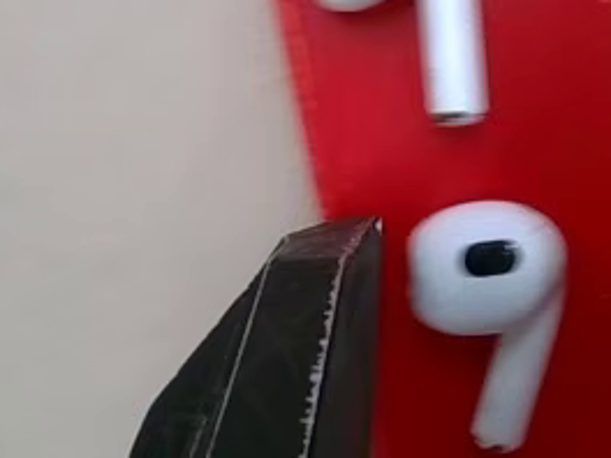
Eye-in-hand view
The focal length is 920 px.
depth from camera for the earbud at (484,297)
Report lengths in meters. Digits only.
0.102
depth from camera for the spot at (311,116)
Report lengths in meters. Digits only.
0.109
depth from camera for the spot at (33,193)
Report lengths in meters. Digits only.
0.118
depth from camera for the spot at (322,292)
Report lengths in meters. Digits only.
0.077
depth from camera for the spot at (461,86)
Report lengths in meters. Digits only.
0.102
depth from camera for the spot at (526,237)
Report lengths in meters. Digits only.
0.102
